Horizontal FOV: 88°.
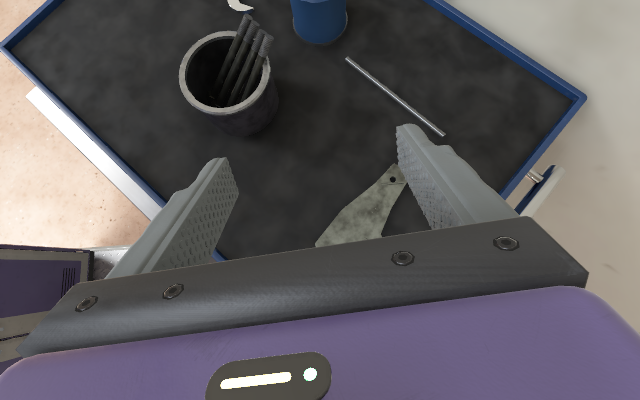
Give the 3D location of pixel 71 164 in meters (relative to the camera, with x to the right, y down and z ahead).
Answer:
(-1.129, -0.161, 1.502)

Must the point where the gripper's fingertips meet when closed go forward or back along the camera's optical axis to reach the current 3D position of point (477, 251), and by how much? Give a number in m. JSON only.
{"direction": "back", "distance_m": 0.118}

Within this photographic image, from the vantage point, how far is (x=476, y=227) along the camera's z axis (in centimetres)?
7.3

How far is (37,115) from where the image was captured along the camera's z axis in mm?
1561

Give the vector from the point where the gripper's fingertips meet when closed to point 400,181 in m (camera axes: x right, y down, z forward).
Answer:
(0.104, -0.002, 0.228)

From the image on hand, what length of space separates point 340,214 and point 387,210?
0.190ft

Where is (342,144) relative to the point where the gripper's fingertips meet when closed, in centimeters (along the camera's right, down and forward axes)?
(3.3, -5.1, 24.8)

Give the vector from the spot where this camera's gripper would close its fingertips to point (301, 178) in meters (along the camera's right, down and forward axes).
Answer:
(-0.020, -0.006, 0.242)

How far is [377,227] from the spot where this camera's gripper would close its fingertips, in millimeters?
238

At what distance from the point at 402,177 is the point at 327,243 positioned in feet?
0.409

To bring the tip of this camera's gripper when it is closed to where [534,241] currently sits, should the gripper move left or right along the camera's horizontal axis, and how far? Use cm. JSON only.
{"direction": "right", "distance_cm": 4.6}

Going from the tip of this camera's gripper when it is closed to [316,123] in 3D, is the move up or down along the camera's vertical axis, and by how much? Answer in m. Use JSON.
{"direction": "up", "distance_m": 0.080}

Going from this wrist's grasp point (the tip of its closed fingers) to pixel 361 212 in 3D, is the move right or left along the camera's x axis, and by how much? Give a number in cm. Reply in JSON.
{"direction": "right", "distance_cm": 5.5}

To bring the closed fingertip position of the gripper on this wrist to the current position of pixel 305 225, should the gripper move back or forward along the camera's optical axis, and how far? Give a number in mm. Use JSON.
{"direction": "forward", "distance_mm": 230}

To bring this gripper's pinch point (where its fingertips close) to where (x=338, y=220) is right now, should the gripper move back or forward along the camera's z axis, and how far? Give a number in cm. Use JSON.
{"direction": "forward", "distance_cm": 22.4}

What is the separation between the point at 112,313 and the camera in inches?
2.77

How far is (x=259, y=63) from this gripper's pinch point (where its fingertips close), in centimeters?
23.9

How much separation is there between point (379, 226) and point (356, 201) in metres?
0.042

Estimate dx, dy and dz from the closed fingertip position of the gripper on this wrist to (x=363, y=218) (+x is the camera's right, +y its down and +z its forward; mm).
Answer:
(57, 44, 222)

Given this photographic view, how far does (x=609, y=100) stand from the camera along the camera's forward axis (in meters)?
0.403
